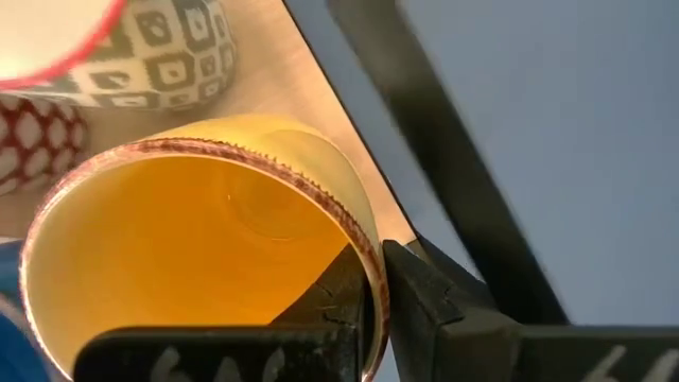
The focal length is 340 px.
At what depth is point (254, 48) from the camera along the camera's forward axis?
0.19 meters

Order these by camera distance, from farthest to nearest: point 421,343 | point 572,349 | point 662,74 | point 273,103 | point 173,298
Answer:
point 662,74, point 273,103, point 173,298, point 421,343, point 572,349

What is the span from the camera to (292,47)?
190mm

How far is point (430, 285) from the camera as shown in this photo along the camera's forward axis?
7.3 cm

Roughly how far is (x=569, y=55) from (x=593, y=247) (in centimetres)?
13.4

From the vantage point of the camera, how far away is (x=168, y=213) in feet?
0.41

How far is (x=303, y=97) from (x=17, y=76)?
124mm

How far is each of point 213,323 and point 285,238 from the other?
50 mm

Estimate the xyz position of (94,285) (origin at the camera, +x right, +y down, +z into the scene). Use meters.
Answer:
(-0.073, 0.027, 0.100)

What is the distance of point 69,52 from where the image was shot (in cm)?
8.6

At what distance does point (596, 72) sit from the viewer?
9.02 inches

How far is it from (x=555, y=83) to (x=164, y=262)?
25.5 cm

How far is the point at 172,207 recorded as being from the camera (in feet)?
0.42

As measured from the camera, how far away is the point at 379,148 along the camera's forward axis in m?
0.24

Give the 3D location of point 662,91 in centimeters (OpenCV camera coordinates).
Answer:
(21.5, -6.9, 22.8)

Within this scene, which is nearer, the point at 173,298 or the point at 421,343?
the point at 421,343

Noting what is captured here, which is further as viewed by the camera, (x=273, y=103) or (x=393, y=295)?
(x=273, y=103)
